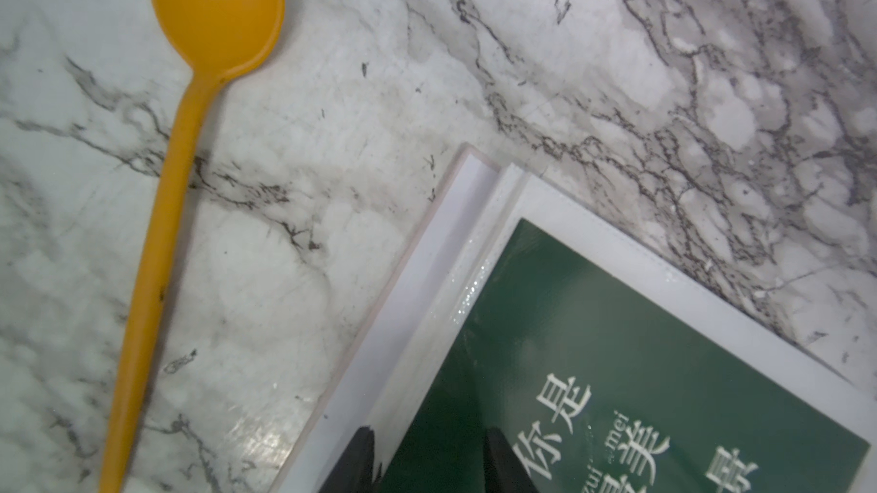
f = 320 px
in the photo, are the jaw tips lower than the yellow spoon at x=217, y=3 yes
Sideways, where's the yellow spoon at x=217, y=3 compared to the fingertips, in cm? 6.5 cm to the left
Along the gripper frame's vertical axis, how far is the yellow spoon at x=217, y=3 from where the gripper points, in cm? 10.9 cm up
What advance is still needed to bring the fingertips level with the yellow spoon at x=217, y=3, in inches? 2.5 in
